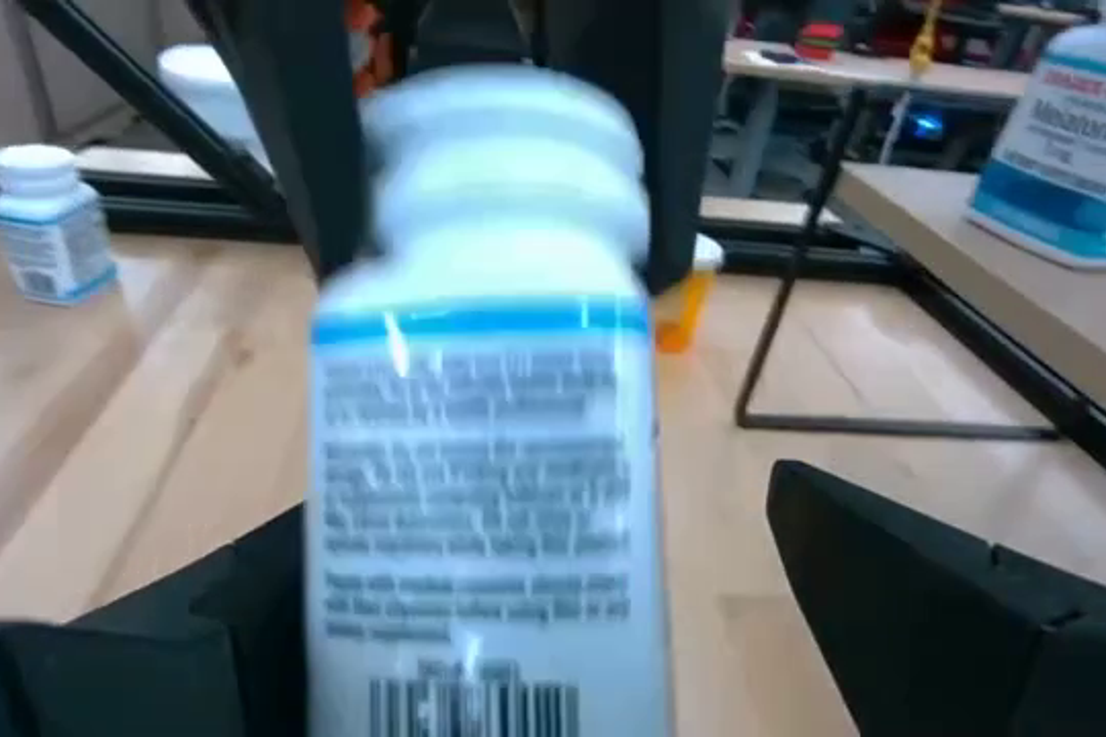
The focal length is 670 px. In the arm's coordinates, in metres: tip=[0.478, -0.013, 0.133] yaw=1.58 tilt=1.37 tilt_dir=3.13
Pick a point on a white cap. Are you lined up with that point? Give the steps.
White cap: pixel (478, 99)
Where the gripper would land, going straight down: (583, 486)
Offset right in the image: about -0.021 m
Offset up in the image: about 0.000 m
Image right, in the arm's axes = (cos(yaw), sin(yaw)) = (cos(1.58), sin(1.58)) = (-0.009, 1.000)
Image up, in the arm's axes = (-sin(yaw), cos(yaw)) = (-1.000, -0.009)
Move = offset right * image right + offset up * image up = -0.021 * (-0.009, 1.000) + 0.000 * (-1.000, -0.009) = (0.000, -0.021) m
Goal = tip + move = (0.478, -0.013) + (0.000, -0.021) = (0.478, -0.034) m
Length of the move = sqrt(0.000^2 + (-0.021)^2) = 0.021 m
Lined up (within 0.02 m)? 0.021 >= 0.02, so no
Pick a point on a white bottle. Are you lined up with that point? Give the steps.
White bottle: pixel (46, 207)
Where the gripper would land, going straight down: (583, 486)
Offset right in the image: about -0.268 m
Offset up in the image: about 0.276 m
Image right, in the arm's axes = (cos(yaw), sin(yaw)) = (cos(1.58), sin(1.58)) = (-0.009, 1.000)
Image up, in the arm's axes = (-sin(yaw), cos(yaw)) = (-1.000, -0.009)
Move = offset right * image right + offset up * image up = -0.268 * (-0.009, 1.000) + 0.276 * (-1.000, -0.009) = (-0.274, -0.270) m
Goal = tip + move = (0.478, -0.013) + (-0.274, -0.270) = (0.204, -0.283) m
Length of the move = sqrt((-0.274)^2 + (-0.270)^2) = 0.385 m
Lined up (within 0.02 m)? 0.385 >= 0.02, so no
